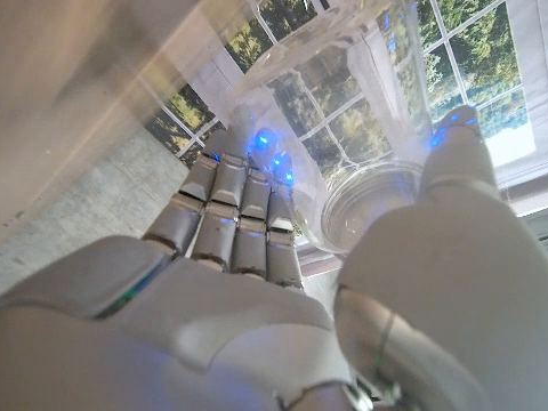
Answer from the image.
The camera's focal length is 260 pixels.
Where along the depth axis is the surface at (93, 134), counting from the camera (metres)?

0.294 metres

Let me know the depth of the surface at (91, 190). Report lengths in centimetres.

67.5 centimetres

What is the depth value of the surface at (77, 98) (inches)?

6.4 inches

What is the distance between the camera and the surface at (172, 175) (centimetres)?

89.9 centimetres

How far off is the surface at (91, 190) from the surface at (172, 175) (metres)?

0.257 metres

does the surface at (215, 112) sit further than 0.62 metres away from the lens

yes

